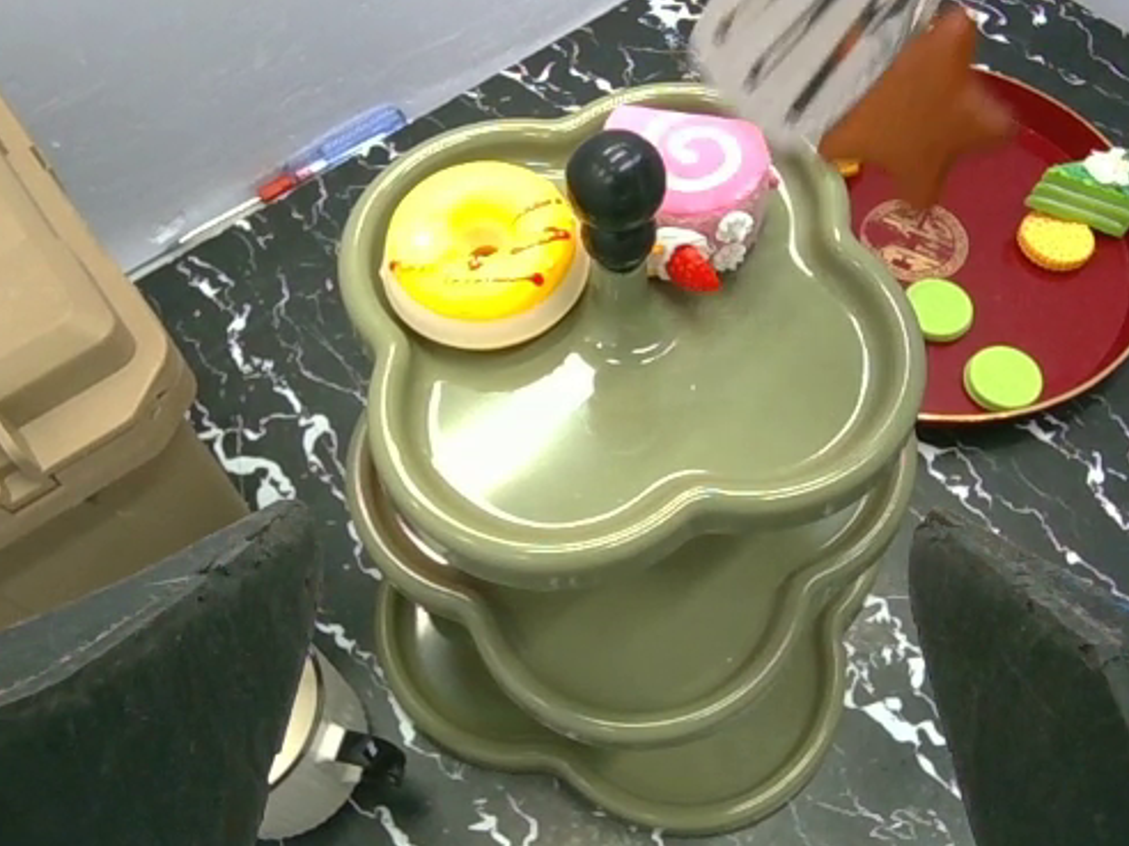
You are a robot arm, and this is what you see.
- Set the gripper width for the black knob at (x=613, y=175): how wide is it (metres)?
- 0.025 m
- hey which is further back, the black knob at (x=613, y=175) or the yellow donut at (x=485, y=276)
- the yellow donut
